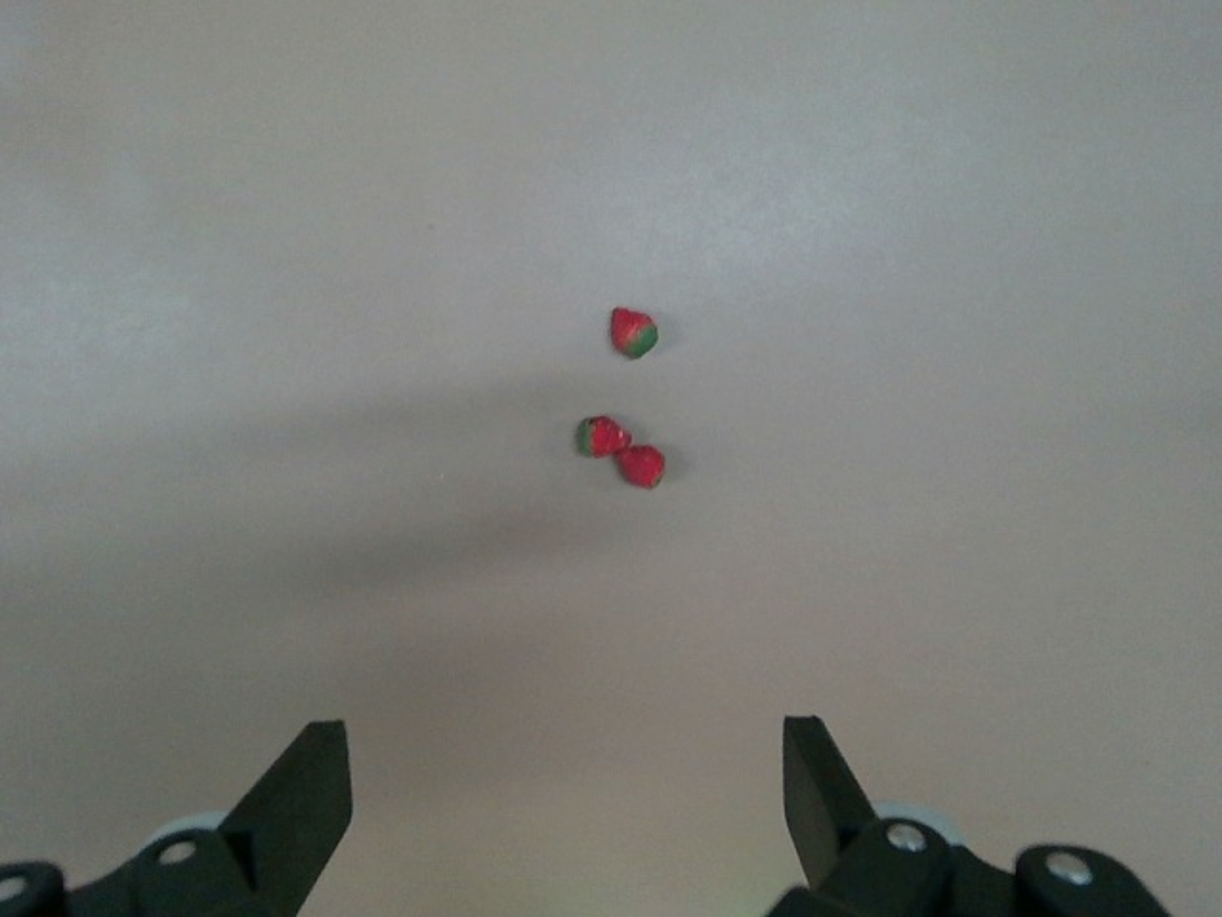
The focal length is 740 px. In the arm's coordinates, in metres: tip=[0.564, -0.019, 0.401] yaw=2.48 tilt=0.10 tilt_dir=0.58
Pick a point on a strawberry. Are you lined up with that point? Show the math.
Strawberry: at (634, 333)
Spot straight below the gripper: (612, 433)
Offset right in the image ≈ 0.018 m
Offset up in the image ≈ 0.072 m
Image right, in the arm's axes = (cos(yaw), sin(yaw)) = (cos(2.48), sin(2.48)) = (-0.789, 0.614)
Image up, in the arm's axes = (-sin(yaw), cos(yaw)) = (-0.614, -0.789)
Move = offset right * image right + offset up * image up = 0.018 * (-0.789, 0.614) + 0.072 * (-0.614, -0.789) = (-0.058, -0.046) m
New position = tip + move = (0.564, -0.019) + (-0.058, -0.046) = (0.506, -0.065) m
Distance to move = sqrt((-0.058)^2 + (-0.046)^2) = 0.074 m
Lined up (within 0.02 m)? 0.074 >= 0.02, so no
